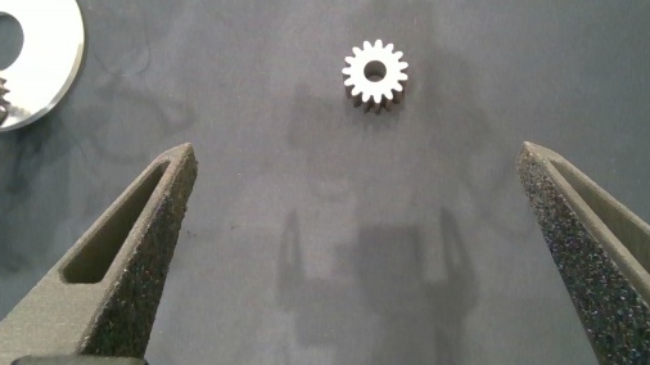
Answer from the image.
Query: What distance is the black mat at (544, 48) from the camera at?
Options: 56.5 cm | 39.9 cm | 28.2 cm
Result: 28.2 cm
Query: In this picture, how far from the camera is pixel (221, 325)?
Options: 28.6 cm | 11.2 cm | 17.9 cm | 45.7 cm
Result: 28.6 cm
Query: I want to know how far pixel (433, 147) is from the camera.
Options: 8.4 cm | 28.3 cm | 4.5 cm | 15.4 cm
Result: 28.3 cm
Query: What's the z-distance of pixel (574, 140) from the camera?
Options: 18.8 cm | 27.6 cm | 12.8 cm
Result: 27.6 cm
